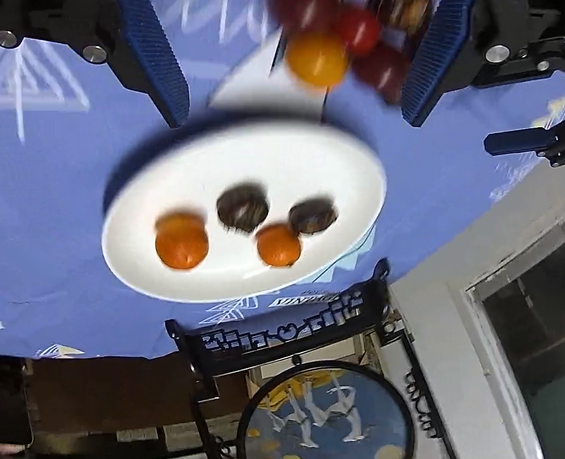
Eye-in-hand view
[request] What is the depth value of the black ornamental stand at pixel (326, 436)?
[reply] 0.498 meters.
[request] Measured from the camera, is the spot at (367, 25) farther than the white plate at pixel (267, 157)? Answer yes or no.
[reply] No.
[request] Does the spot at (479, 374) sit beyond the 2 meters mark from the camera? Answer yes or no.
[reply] No.
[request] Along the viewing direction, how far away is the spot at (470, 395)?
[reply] 1.204 meters.
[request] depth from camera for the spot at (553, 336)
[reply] 1.033 meters.
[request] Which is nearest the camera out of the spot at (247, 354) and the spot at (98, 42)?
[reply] The spot at (98, 42).
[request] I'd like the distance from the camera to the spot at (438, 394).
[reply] 1.329 meters.
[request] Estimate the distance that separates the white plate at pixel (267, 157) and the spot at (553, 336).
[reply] 1.475 meters.
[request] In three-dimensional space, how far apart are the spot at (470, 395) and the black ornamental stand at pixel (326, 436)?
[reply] 1.102 meters.
